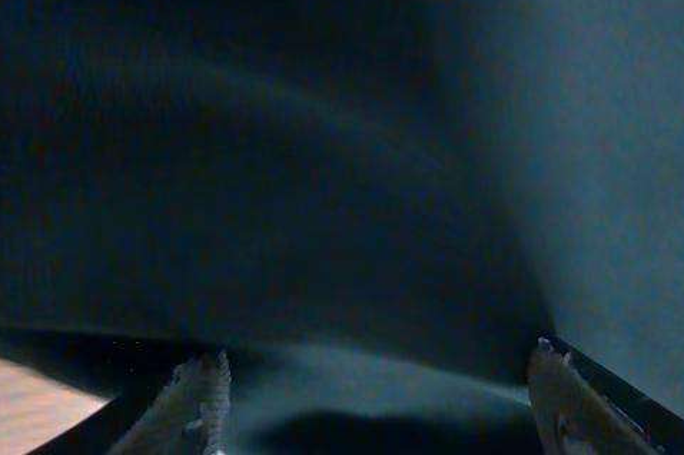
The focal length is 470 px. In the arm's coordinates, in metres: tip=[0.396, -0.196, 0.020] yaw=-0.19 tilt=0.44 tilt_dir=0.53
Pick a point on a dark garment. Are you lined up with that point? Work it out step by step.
Dark garment: pixel (352, 160)
Where the gripper would land: (361, 341)
Gap right in the image ≈ -0.003 m
Gap up in the image ≈ 0.040 m
Image right, in the arm's axes = (cos(yaw), sin(yaw)) = (cos(-0.19), sin(-0.19)) = (0.982, -0.189)
Image up, in the arm's axes = (-sin(yaw), cos(yaw)) = (0.189, 0.982)
Move = gap right * image right + gap up * image up = -0.003 * (0.982, -0.189) + 0.040 * (0.189, 0.982) = (0.005, 0.040) m
Target = tip + move = (0.396, -0.196) + (0.005, 0.040) = (0.401, -0.156) m
Distance to move = sqrt(0.005^2 + 0.040^2) = 0.040 m
Lined up (within 0.02 m)? 0.040 >= 0.02, so no
